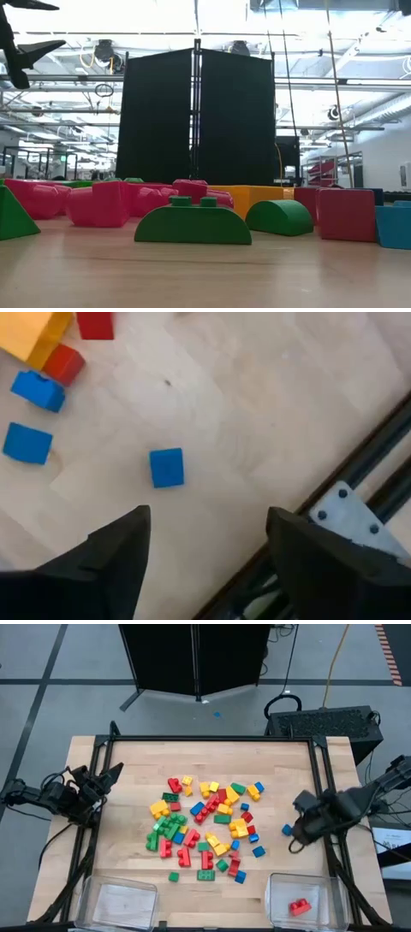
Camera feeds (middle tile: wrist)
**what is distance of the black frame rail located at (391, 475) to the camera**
12.3 in

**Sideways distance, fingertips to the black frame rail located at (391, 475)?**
right: 8.7 in

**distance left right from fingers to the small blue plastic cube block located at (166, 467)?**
left: 1.2 in

